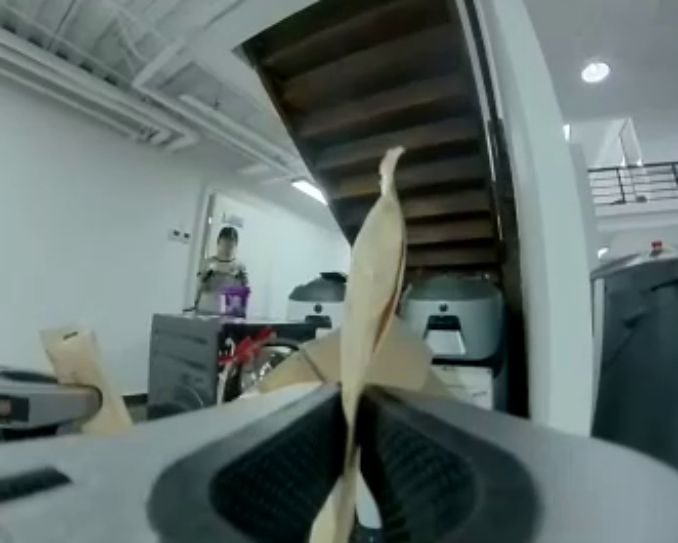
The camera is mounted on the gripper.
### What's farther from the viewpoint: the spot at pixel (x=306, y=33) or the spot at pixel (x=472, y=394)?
spot at pixel (x=306, y=33)

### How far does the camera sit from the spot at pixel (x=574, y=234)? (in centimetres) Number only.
59

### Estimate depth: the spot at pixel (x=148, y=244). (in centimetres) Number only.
246

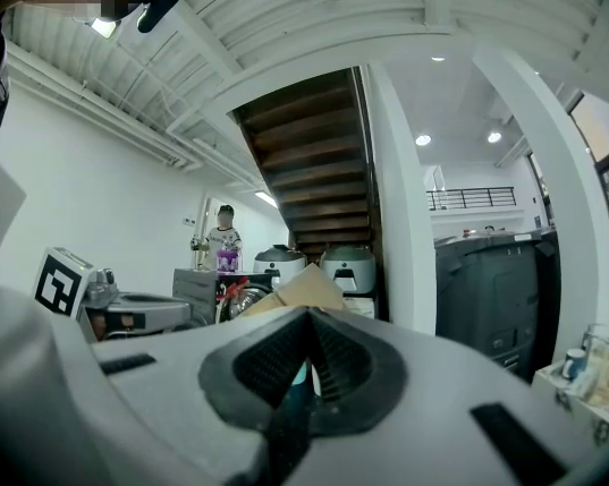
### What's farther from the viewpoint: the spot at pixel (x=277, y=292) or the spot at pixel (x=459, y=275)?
spot at pixel (x=459, y=275)

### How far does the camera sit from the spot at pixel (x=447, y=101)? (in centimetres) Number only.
260

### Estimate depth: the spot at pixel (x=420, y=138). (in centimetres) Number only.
411

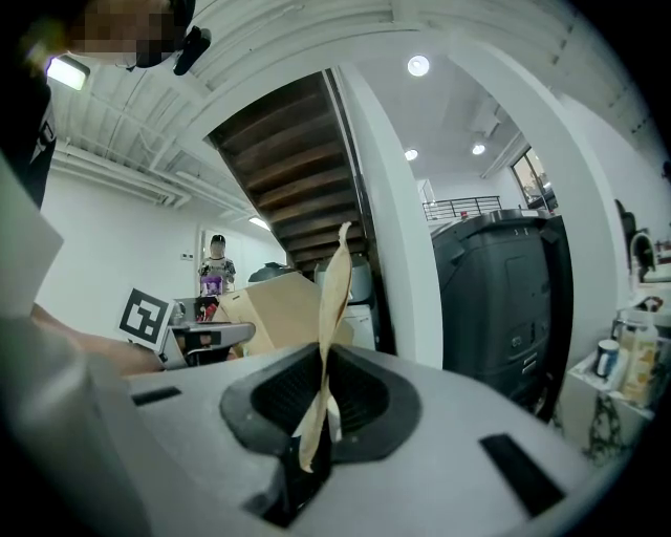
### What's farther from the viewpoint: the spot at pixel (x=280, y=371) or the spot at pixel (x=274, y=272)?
spot at pixel (x=274, y=272)

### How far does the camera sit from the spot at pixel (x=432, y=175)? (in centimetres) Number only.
517

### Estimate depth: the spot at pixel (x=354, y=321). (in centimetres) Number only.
90

